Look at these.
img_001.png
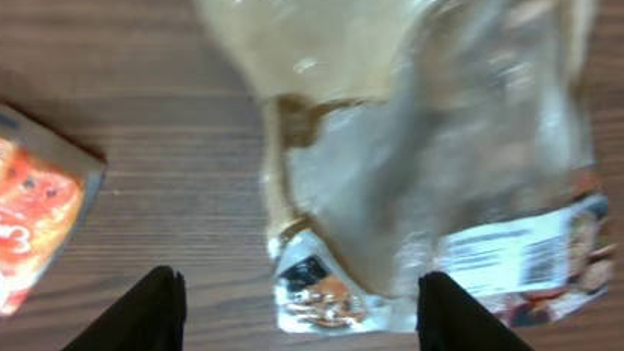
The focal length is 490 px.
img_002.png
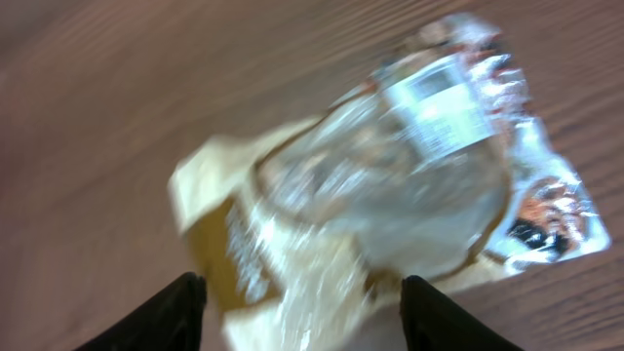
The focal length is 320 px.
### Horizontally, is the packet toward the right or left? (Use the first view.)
left

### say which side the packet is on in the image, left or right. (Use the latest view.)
right

